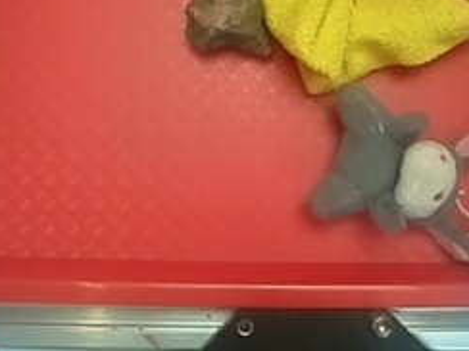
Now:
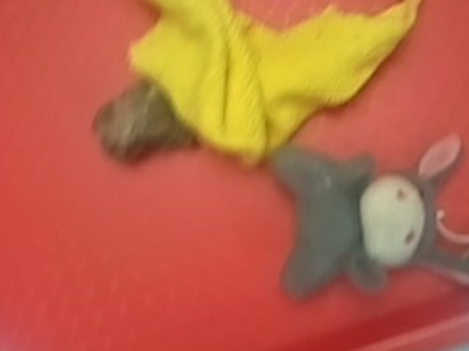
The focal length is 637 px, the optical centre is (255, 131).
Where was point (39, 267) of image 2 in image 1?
[84, 119]
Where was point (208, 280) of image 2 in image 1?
[235, 182]
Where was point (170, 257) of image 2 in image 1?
[208, 151]
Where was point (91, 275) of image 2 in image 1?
[130, 142]
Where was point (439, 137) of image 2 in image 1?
out of view
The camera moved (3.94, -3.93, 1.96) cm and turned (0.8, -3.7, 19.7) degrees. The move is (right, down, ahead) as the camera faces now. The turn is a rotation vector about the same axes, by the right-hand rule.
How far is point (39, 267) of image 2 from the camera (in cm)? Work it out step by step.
Same point in image 1: (84, 119)
Lens distortion: small
Corrected for the turn = (84, 119) rotated by (-0.8, 3.7, -19.7) degrees = (134, 178)
Disparity in x = 134 − 39 = 95 px
Pixels from centre = 134 − 255 = -121 px
Depth = (focal length × move right − pixels from centre × move ahead) / disparity = (637 × 3.94 − (-121) × 1.96) / 95 = (2509.78 − (-237.16)) / 95 = 2746.94 / 95 = 28.9 cm
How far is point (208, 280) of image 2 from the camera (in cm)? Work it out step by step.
Same point in image 1: (235, 182)
Lens distortion: small
Corrected for the turn = (235, 182) rotated by (-0.8, 3.7, -19.7) degrees = (295, 188)
Disparity in y = 188 − 280 = -92 px
Pixels from centre = 188 − 131 = 57 px
Depth = (focal length × move down − pixels from centre × move ahead) / disparity = (637 × (-3.93) − 57 × 1.96) / (-92) = (-2503.41 − 111.72) / (-92) = -2615.13 / (-92) = 28.4 cm
